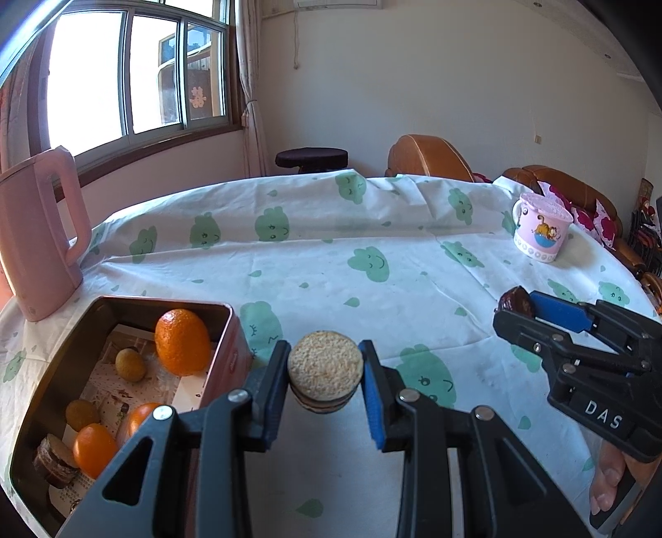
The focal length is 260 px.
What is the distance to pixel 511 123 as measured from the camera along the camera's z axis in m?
1.734

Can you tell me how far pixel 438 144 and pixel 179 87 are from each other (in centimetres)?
169.0

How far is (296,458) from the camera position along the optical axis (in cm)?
11.3

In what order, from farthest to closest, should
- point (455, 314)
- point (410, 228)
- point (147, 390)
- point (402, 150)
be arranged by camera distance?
point (402, 150) > point (410, 228) > point (455, 314) > point (147, 390)

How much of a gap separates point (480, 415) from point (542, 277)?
0.324m

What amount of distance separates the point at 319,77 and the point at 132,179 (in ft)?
6.039

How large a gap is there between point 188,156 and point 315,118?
126.9 cm

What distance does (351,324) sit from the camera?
0.201m

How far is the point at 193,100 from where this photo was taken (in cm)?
137.6

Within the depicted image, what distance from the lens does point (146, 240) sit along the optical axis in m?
0.286

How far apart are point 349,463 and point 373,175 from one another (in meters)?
2.490

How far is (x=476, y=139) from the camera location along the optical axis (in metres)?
1.938

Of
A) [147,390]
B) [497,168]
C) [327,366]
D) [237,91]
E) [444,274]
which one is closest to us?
[327,366]

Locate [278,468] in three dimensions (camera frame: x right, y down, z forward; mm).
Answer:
(-29, 110, 107)

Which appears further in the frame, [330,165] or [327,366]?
[330,165]

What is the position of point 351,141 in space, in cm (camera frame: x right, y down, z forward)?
(19.5, -120.7, 218.9)

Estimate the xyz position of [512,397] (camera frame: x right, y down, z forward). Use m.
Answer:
(0.137, 0.093, 0.135)

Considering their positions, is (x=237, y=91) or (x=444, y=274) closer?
(x=444, y=274)

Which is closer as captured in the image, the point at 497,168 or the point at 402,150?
the point at 402,150

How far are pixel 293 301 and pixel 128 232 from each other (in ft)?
0.923

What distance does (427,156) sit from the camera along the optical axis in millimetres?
1164

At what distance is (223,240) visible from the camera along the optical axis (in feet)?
0.992

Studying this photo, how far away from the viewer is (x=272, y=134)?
2197 millimetres
